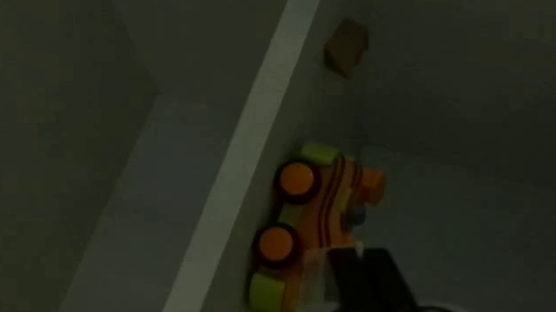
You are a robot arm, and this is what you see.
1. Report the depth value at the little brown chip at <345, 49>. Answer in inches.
Roughly 18 in from the viewpoint.
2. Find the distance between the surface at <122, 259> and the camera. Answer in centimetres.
It's roughly 75 cm from the lens.
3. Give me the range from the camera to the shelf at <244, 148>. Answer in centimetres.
36 cm, roughly.
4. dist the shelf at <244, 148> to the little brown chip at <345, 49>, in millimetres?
I get 135 mm.
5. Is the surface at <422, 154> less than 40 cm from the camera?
No.
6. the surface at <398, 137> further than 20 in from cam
Yes.
